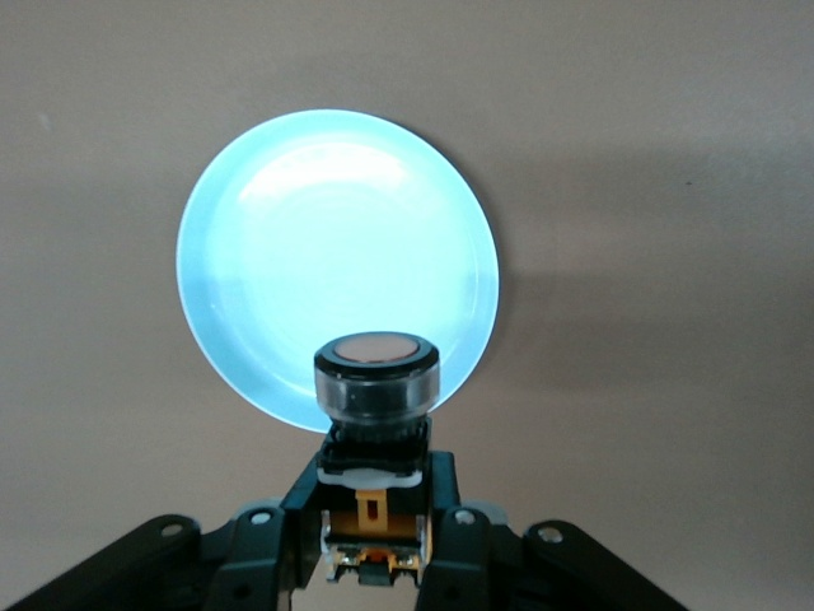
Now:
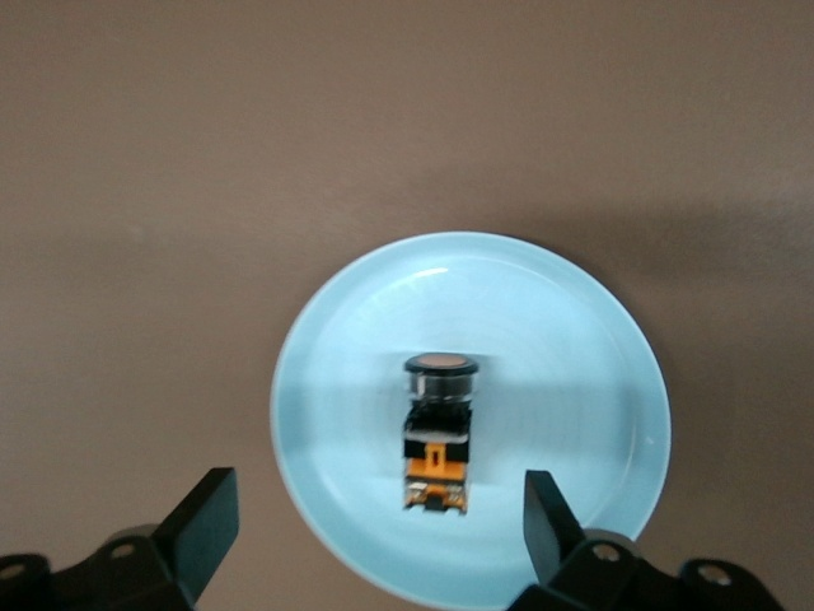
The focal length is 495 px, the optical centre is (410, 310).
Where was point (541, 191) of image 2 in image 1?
[397, 76]
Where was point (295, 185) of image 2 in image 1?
[186, 73]
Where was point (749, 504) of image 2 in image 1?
[570, 340]
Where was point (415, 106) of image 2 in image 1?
out of view
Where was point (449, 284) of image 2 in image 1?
[321, 160]
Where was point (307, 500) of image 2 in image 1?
[214, 352]
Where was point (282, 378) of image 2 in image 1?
[185, 246]
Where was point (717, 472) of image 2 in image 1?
[546, 316]
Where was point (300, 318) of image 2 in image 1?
[195, 192]
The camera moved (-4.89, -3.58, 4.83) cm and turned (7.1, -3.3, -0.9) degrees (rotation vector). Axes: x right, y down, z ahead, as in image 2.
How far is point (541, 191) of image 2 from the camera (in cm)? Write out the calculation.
Match in image 1: (397, 76)
Lens distortion: small
Corrected for the turn = (397, 76) rotated by (-7.1, 3.3, 0.9) degrees = (429, 147)
Disparity in x = 429 − 541 = -112 px
Pixels from centre = 429 − 410 = 19 px
Depth = (focal length × move right − pixels from centre × move ahead) / disparity = (495 × (-4.89) − 19 × 4.83) / (-112) = (-2420.55 − 91.77) / (-112) = -2512.32 / (-112) = 22.4 cm
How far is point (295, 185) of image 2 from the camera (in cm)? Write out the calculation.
Match in image 1: (186, 73)
Lens distortion: small
Corrected for the turn = (186, 73) rotated by (-7.1, 3.3, 0.9) degrees = (232, 146)
Disparity in x = 232 − 295 = -63 px
Pixels from centre = 232 − 410 = -178 px
Depth = (focal length × move right − pixels from centre × move ahead) / disparity = (495 × (-4.89) − (-178) × 4.83) / (-63) = (-2420.55 − (-859.74)) / (-63) = -1560.81 / (-63) = 24.8 cm
